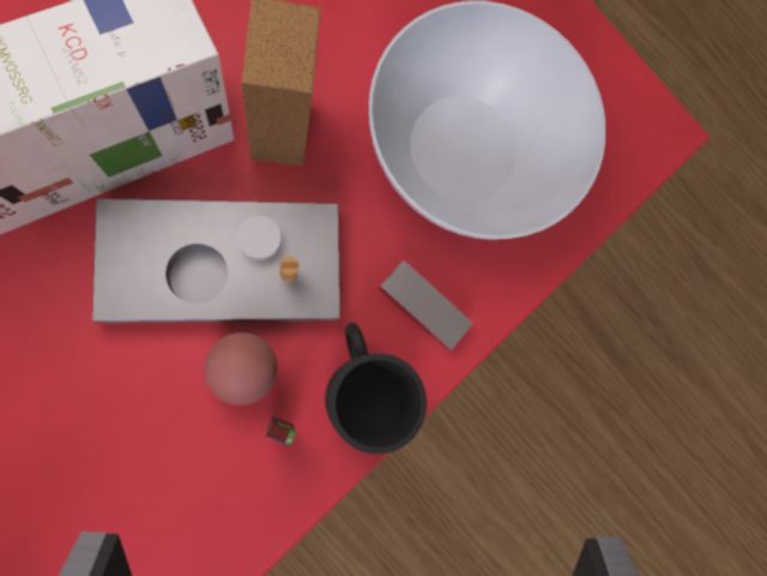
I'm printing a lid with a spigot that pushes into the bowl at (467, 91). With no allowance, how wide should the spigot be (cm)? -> 19.6
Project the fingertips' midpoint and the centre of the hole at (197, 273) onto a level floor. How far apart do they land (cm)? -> 13.6
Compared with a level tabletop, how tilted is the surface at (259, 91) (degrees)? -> 89
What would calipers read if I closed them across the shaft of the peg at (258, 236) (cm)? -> 3.5
